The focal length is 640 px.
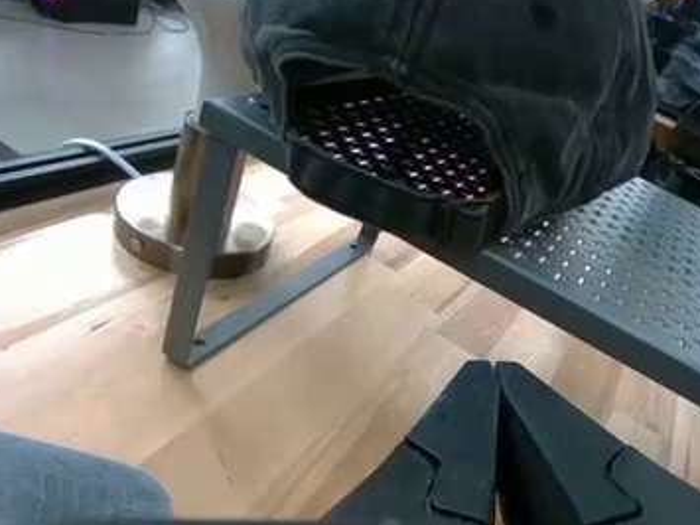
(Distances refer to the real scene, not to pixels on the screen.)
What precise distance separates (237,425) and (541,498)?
262 millimetres

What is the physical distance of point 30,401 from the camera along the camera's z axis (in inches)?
11.65

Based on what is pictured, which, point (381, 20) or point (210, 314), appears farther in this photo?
point (210, 314)

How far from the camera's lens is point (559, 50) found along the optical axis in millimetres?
231

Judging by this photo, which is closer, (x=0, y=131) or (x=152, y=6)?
(x=0, y=131)

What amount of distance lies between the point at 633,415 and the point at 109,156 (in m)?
0.40

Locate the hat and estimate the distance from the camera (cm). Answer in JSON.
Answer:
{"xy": [446, 66], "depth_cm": 23.0}

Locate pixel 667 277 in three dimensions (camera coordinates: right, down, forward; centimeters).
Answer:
(13.9, 0.6, 26.4)

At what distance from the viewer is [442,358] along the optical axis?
0.41 metres

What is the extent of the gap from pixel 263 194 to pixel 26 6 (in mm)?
3367

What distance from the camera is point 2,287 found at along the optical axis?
0.35m

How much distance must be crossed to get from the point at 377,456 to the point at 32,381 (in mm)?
164

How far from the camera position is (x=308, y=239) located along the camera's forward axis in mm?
486

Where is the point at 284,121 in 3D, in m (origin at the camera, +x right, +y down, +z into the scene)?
(-0.023, -0.052, 0.242)

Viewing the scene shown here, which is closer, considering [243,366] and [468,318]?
[243,366]

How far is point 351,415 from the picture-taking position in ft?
1.12

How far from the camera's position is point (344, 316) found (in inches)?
16.44

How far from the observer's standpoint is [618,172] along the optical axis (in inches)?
10.72
